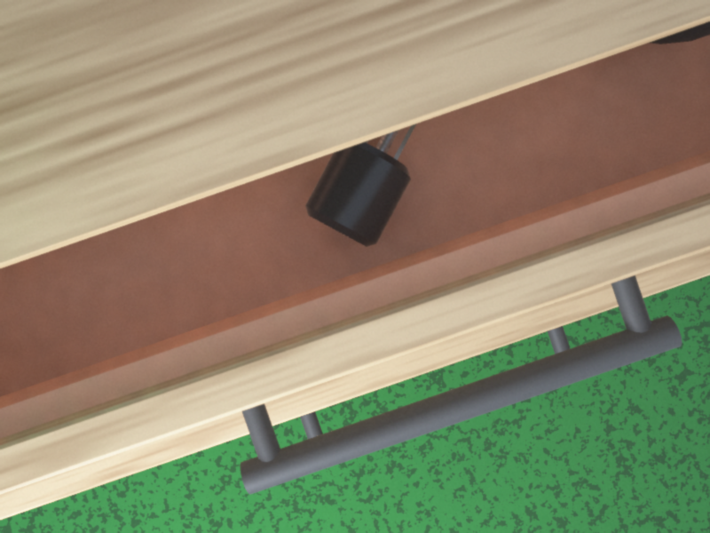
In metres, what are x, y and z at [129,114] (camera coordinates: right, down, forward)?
(-0.054, -0.036, 0.166)

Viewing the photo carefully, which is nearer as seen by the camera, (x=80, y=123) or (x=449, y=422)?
(x=80, y=123)

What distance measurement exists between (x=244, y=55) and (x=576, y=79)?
6.25 inches

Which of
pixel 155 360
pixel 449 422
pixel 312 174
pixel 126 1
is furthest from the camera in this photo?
pixel 312 174

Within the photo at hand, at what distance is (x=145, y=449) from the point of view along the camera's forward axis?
0.29 metres

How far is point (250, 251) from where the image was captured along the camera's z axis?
0.28m

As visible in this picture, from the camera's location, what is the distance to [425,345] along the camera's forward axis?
17.8 centimetres

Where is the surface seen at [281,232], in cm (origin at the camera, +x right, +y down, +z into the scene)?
(-2.9, -1.4, 27.6)

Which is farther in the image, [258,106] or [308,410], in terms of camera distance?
[308,410]

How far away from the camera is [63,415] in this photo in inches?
7.77

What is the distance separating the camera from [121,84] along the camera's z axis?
165 mm

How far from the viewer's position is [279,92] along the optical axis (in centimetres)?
16.6

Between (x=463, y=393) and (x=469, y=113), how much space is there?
11.4 centimetres

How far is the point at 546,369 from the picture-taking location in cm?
22.4

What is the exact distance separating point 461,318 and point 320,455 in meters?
0.08

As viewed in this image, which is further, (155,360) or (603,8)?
(155,360)

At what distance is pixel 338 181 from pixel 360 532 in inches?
14.06

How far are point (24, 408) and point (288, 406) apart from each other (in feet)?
0.38

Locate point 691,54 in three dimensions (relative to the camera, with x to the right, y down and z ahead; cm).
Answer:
(13.3, -8.3, 27.3)

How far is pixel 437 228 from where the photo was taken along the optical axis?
10.85 inches

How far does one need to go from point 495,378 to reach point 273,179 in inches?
4.57

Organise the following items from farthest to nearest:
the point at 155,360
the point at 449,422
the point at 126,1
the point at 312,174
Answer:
the point at 312,174
the point at 449,422
the point at 155,360
the point at 126,1

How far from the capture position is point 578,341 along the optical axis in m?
0.51
